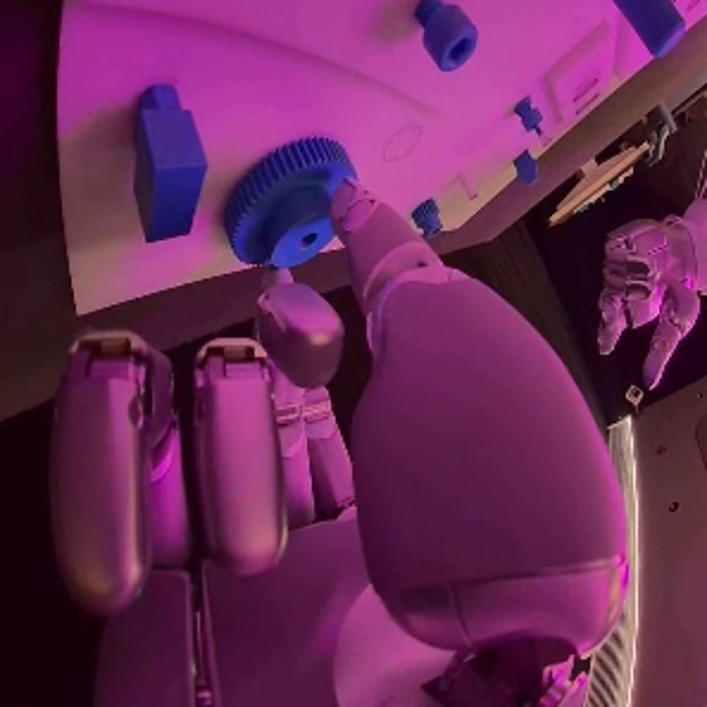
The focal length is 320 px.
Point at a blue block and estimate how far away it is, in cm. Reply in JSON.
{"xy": [167, 158], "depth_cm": 5.4}
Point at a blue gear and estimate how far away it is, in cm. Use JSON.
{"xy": [289, 201], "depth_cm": 11.4}
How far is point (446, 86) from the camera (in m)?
0.121
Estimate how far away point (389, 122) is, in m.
0.128
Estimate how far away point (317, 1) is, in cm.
6.1
